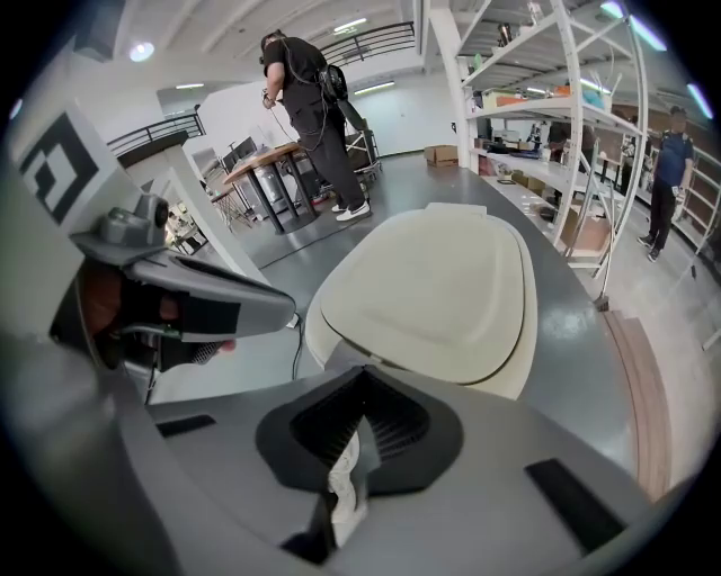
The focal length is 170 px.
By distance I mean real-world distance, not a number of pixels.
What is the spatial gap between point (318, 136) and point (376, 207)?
0.737 meters

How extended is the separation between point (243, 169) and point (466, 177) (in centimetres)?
220.8

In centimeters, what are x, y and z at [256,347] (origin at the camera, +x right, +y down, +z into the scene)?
(-46.4, 25.5, 66.7)

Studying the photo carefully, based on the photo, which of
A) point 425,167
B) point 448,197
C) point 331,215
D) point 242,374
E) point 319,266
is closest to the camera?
point 242,374

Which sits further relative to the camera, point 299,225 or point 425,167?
point 425,167

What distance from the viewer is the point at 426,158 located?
2397 mm

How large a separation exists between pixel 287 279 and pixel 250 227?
7.580 feet

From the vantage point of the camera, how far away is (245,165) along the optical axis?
1028 millimetres

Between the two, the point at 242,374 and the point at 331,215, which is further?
the point at 331,215

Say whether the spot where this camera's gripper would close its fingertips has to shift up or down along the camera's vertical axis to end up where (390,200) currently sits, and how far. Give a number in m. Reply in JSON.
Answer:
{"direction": "up", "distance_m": 0.870}

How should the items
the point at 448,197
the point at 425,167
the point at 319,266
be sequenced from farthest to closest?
1. the point at 425,167
2. the point at 448,197
3. the point at 319,266

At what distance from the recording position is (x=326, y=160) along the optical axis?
3.421 ft

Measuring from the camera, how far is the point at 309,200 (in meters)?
1.687

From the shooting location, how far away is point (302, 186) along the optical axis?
1589 millimetres

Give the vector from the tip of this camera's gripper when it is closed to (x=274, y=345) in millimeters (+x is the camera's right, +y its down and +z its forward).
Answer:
(-354, 181, 539)

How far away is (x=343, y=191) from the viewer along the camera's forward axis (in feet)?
3.977

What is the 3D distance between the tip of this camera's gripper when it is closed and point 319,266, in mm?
969

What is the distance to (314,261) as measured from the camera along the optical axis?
1.071 metres

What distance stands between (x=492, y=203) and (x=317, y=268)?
1.361 meters

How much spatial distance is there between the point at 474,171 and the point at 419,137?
10.465ft

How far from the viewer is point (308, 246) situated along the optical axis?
126.6 centimetres

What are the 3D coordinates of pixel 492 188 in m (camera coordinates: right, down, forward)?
(1.196, -0.925, 1.240)

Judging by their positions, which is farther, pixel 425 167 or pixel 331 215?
pixel 425 167

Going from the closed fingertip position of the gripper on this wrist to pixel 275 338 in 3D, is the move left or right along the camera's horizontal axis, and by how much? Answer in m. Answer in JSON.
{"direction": "left", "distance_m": 0.362}

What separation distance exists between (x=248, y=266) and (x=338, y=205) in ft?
4.289

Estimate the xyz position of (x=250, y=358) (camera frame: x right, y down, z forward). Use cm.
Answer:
(-47.5, 29.6, 63.2)

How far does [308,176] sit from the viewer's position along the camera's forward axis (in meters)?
1.954
